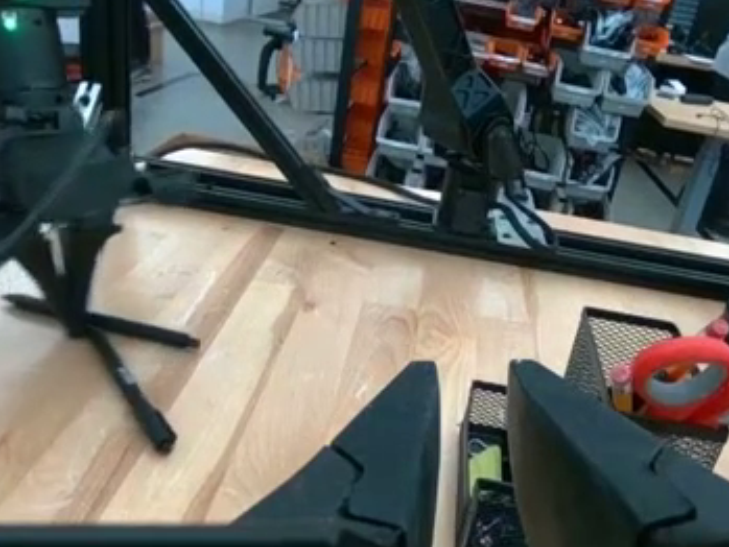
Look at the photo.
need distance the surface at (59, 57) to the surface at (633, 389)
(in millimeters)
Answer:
355 mm.
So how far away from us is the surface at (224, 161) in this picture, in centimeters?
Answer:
77.7 cm.
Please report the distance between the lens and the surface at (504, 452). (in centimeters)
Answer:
37.0 cm.
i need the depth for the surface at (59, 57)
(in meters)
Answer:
0.396 m.
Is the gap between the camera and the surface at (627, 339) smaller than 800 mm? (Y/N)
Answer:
Y.
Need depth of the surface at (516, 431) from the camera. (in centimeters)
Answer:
9.5 cm.
